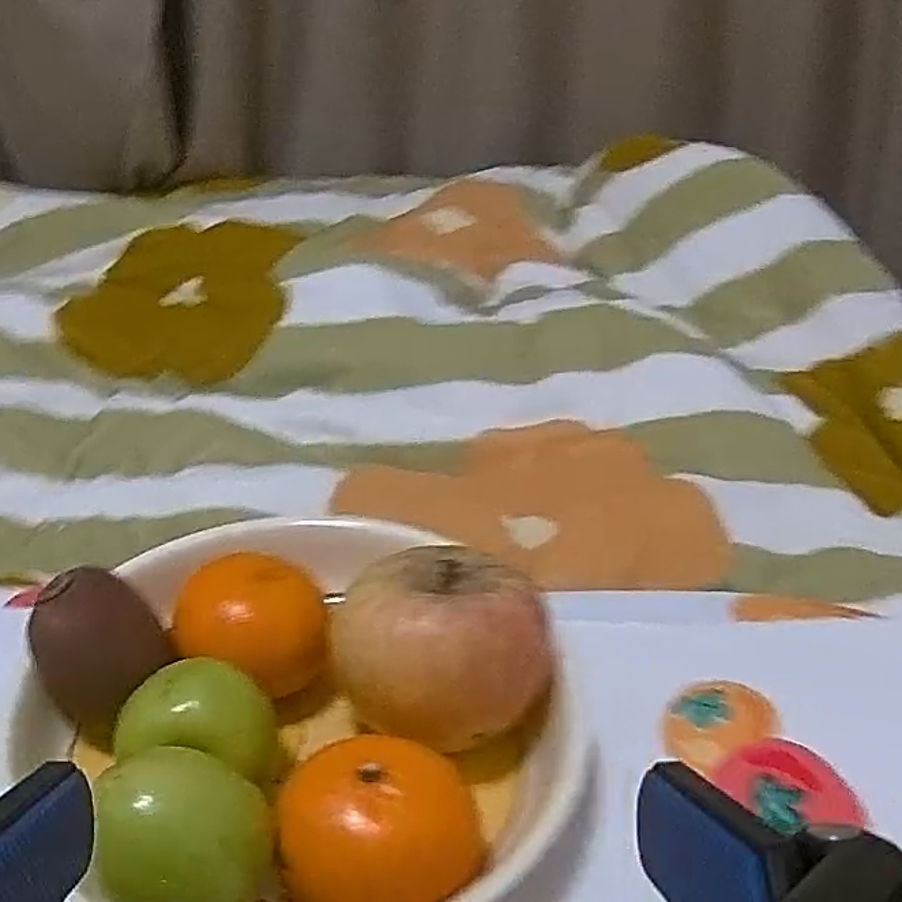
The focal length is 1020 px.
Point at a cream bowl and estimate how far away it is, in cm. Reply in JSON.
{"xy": [563, 790], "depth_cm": 30.2}
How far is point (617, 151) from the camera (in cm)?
114.2
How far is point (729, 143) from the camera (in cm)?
127.9
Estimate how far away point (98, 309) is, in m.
1.01
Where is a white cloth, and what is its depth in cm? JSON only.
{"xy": [887, 681], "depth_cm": 36.6}
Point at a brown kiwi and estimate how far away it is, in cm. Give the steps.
Pixel: (97, 643)
Edge pixels: (48, 698), (135, 590)
Apparent span = √((135 − 48)² + (698 − 590)²) = 139 px
Physical span ≈ 4.9 cm
Distance = focal length × physical span ÷ apparent span = 1020 × 4.9 ÷ 139 = 36.0 cm
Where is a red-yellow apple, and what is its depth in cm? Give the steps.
Pixel: (451, 647)
Edge pixels: (332, 613), (553, 681)
Apparent span = √((553 − 332)² + (681 − 613)²) = 231 px
Physical span ≈ 7.6 cm
Distance = focal length × physical span ÷ apparent span = 1020 × 7.6 ÷ 231 = 33.6 cm
